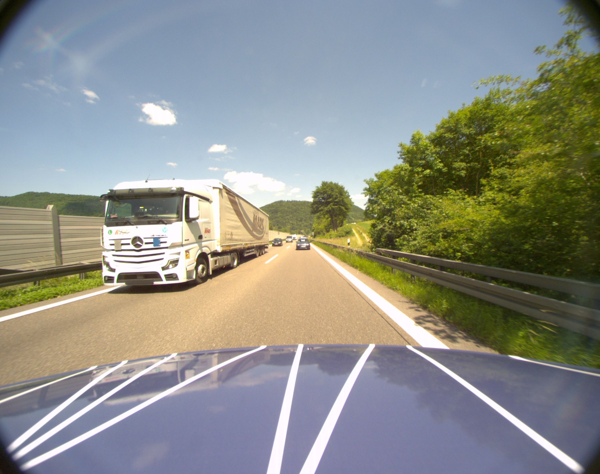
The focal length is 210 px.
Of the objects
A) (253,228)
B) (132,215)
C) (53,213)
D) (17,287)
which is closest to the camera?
(17,287)

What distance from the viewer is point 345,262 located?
12.0 m

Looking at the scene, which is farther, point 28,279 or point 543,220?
point 28,279

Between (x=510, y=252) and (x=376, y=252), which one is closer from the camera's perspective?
(x=510, y=252)

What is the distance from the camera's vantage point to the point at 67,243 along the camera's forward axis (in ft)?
28.2

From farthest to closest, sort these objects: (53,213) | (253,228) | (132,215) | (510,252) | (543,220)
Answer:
(253,228)
(53,213)
(132,215)
(510,252)
(543,220)

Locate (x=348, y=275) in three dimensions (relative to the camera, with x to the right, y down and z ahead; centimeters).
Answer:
(197, 151, 882)

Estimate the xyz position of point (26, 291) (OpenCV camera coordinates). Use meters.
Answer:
(-8.24, 1.57, 6.31)

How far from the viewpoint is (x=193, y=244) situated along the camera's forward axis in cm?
692

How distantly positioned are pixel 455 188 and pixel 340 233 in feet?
95.7

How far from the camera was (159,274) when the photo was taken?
6.12m

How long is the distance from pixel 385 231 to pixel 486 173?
908 centimetres

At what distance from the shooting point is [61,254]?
8401mm

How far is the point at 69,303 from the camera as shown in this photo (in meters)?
5.93

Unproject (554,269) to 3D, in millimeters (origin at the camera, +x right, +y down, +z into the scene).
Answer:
(4473, 537, 3717)

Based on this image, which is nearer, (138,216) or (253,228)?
(138,216)

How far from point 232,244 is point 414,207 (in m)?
8.86

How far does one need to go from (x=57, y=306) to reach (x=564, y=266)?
37.2 ft

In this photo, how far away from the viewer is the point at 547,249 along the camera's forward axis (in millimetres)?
4253

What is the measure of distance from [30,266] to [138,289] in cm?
504

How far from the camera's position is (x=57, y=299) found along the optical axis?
612cm

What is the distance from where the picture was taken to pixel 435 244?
648 centimetres

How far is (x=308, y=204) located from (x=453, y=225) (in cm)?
5241
